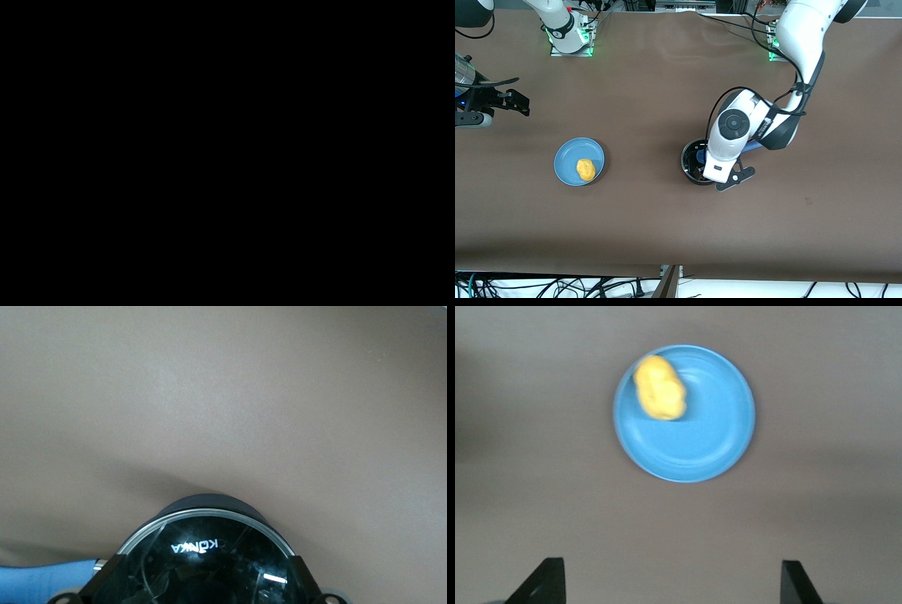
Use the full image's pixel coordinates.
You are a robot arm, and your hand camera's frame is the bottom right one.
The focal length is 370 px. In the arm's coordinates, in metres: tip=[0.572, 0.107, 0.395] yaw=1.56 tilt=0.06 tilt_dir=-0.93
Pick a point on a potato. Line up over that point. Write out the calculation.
Potato: pixel (659, 388)
Spot straight below the gripper: (703, 435)
Error right in the picture ≈ -0.057 m
Error up in the picture ≈ 0.070 m
Picture right, in the arm's axes = (cos(yaw), sin(yaw)) = (cos(1.56), sin(1.56)) = (0.011, 1.000)
Picture up, in the arm's axes = (-sin(yaw), cos(yaw)) = (-1.000, 0.011)
Move = error right × picture right + error up × picture up = -0.057 × (0.011, 1.000) + 0.070 × (-1.000, 0.011) = (-0.071, -0.056) m
New position = tip + move = (0.572, 0.107) + (-0.071, -0.056) = (0.501, 0.051) m
Length of the move = √((-0.071)² + (-0.056)²) = 0.090 m
Lined up before the move (within 0.02 m)? 0.090 ≥ 0.02, so no
